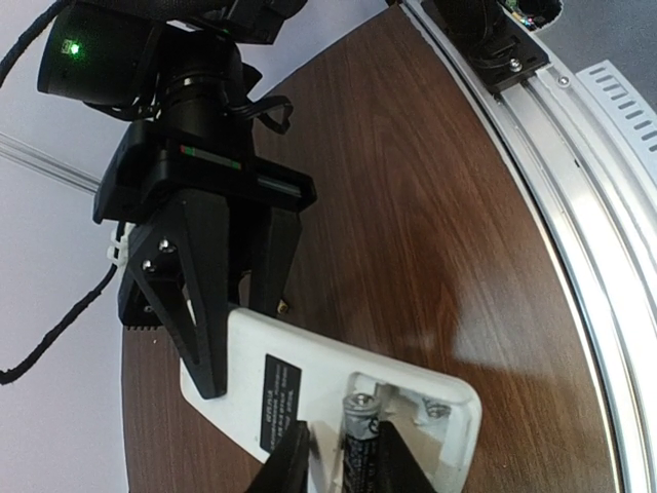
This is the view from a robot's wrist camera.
In the wrist image, what vertical offset does the dark battery at pixel [361, 406] have from the end effector's pointing axis? A rough figure will do. Up by 19mm
Relative to the gripper, how far over to the left or right is the dark battery at pixel [361, 406]? A rough figure will do. Right by 5mm
